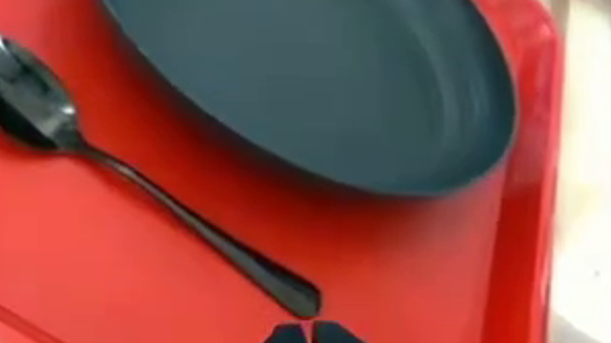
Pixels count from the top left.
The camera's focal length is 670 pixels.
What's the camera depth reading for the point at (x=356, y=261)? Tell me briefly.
Close to 296 mm.
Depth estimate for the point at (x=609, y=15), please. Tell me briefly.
The point at (x=609, y=15) sits about 631 mm away.
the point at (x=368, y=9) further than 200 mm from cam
yes
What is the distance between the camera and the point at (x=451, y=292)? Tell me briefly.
The camera is 316 mm from the point at (x=451, y=292).
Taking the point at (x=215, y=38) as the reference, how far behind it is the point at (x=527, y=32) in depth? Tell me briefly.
Looks like 167 mm.
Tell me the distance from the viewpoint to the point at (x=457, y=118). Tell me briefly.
Approximately 380 mm.
